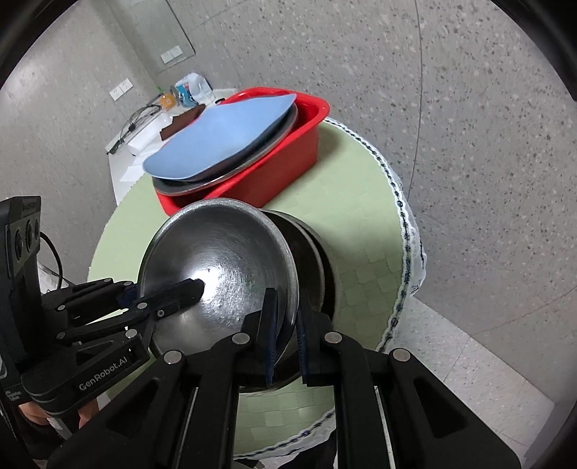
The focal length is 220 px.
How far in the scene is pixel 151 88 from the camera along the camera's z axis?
1141 millimetres

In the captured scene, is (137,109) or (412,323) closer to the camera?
(412,323)

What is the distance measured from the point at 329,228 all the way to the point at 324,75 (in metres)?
0.41

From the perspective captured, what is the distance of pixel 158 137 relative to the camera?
77.8 centimetres

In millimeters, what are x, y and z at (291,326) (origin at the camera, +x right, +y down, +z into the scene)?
(4, 42, 100)

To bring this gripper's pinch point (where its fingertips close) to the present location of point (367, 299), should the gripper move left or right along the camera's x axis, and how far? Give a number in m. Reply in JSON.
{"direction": "right", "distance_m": 0.072}

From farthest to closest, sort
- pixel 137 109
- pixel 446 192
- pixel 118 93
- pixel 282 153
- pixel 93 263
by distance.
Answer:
pixel 137 109 → pixel 118 93 → pixel 446 192 → pixel 93 263 → pixel 282 153

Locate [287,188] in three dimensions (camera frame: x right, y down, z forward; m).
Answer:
(0.007, -0.062, 0.269)

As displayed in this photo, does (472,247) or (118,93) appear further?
(118,93)

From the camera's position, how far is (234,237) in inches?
5.34

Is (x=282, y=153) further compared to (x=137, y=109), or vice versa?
(x=137, y=109)

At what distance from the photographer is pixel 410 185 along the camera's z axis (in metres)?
0.49

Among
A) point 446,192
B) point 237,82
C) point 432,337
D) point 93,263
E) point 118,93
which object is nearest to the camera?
point 93,263

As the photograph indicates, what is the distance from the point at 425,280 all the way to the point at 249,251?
0.88m

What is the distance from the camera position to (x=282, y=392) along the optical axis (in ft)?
0.51

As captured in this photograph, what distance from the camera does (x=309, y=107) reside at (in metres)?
0.23

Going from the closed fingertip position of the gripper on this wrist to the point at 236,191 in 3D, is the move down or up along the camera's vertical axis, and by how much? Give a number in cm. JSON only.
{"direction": "up", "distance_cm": 8.3}

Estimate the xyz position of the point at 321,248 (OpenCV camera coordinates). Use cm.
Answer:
(2.6, 0.7, 14.7)

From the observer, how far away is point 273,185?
24.8 centimetres

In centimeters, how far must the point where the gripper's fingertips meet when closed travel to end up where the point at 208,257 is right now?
5.8

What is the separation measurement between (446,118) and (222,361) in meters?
0.46

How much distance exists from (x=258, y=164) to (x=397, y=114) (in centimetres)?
36.6

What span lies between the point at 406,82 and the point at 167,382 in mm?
480

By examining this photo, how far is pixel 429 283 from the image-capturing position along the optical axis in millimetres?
745

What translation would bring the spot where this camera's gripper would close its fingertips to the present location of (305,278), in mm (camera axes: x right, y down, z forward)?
(14, -11, 9)

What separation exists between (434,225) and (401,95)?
1.227 ft

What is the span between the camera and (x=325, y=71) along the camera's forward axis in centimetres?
39.2
